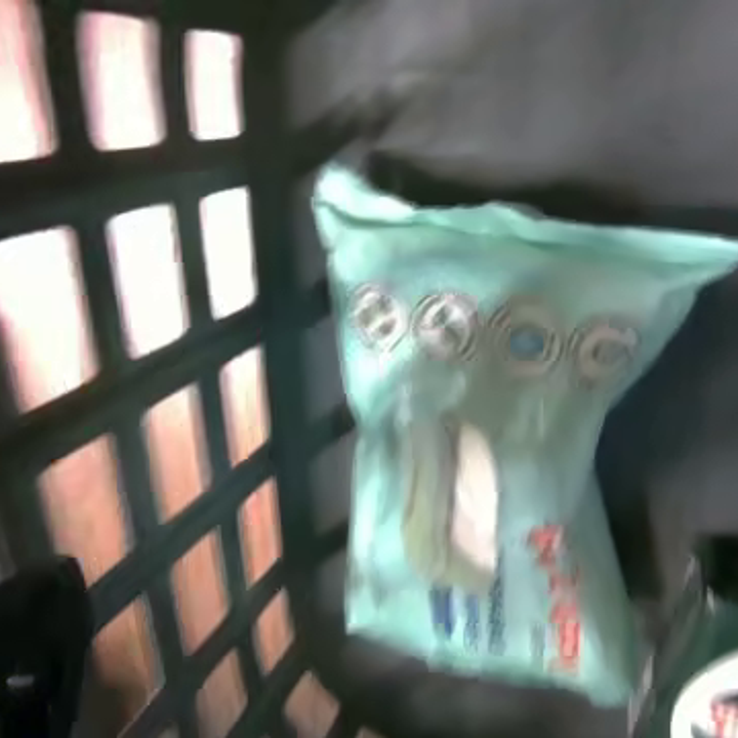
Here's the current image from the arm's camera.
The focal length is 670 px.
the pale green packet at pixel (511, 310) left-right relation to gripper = right
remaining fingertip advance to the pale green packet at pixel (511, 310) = 0.043 m
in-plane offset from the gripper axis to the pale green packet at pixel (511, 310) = 0.012 m to the right, then 0.028 m up
